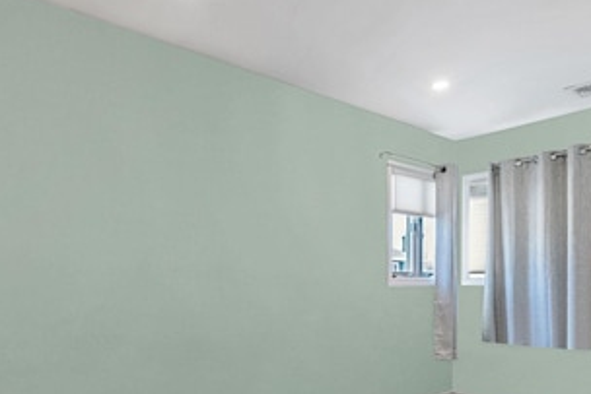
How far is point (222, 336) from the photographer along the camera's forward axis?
2.89 m

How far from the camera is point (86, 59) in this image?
260 centimetres

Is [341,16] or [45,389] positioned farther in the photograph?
[341,16]

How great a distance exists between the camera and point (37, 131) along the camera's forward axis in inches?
94.2

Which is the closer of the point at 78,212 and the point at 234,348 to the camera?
the point at 78,212

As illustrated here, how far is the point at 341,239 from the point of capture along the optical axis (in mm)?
3694

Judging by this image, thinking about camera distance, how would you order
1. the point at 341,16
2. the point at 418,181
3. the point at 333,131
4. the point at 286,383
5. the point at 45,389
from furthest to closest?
the point at 418,181
the point at 333,131
the point at 286,383
the point at 341,16
the point at 45,389

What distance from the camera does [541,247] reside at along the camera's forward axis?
4022 millimetres

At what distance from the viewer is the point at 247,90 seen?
129 inches

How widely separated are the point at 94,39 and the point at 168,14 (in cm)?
42

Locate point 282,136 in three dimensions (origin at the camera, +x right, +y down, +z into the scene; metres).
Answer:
(-0.10, -0.39, 3.42)

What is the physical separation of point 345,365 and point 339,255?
2.82 feet

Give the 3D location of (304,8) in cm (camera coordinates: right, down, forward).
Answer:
(3, -92, 258)

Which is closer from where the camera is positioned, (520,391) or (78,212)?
(78,212)

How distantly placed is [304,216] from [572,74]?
199 centimetres

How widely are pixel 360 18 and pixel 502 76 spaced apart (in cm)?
129

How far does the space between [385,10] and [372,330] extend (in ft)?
7.75

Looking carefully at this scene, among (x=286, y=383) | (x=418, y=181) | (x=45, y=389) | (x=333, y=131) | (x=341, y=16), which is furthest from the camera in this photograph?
(x=418, y=181)

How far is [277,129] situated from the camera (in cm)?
340

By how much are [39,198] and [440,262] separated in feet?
11.1

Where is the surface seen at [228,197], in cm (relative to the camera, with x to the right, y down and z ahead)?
(-43, 2, 306)

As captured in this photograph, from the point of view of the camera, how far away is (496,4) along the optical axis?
8.49ft

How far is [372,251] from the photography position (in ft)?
12.8
